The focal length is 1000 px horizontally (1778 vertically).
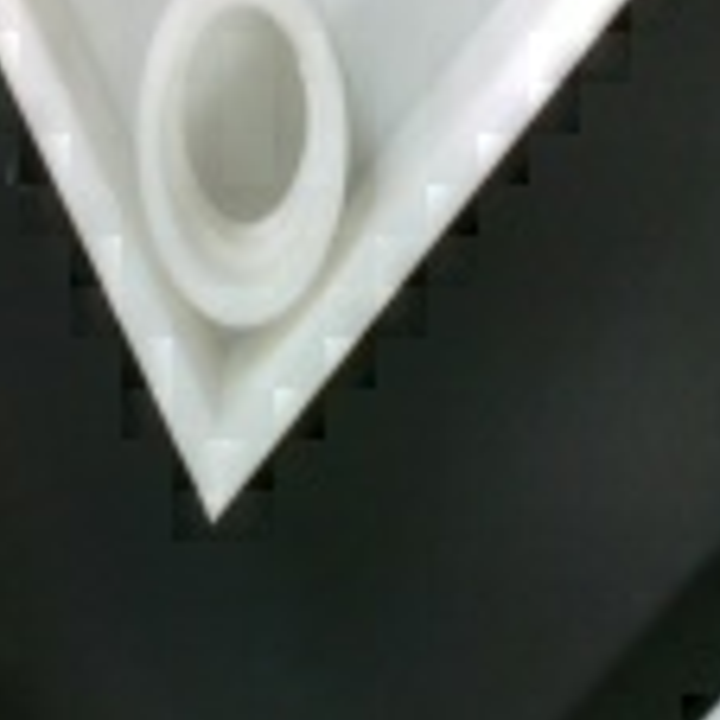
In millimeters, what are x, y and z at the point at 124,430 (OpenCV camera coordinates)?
(-46, 8, 192)

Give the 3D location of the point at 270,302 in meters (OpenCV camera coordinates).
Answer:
(-0.014, -0.005, 0.162)

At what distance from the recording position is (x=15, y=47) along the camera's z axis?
0.493 feet

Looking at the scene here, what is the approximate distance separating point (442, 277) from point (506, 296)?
0.013m

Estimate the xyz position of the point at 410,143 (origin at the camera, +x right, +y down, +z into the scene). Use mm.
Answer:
(9, -21, 177)

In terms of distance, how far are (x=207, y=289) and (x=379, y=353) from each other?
4.5 cm

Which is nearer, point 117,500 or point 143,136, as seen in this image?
point 143,136

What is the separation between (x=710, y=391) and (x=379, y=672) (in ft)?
0.237

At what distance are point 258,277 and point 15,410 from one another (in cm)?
5.7

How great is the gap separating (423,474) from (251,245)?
0.047 m

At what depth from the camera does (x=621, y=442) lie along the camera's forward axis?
20.3 cm

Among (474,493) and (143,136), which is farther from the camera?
(474,493)

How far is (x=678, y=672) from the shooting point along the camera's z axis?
0.696 ft

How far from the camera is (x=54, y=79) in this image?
0.152m

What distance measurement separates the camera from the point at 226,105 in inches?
7.20

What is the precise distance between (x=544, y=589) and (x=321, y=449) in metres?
0.048

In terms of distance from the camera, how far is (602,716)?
212 mm

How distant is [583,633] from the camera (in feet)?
0.685

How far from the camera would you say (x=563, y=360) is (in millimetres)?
199

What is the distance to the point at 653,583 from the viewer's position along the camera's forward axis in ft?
0.684
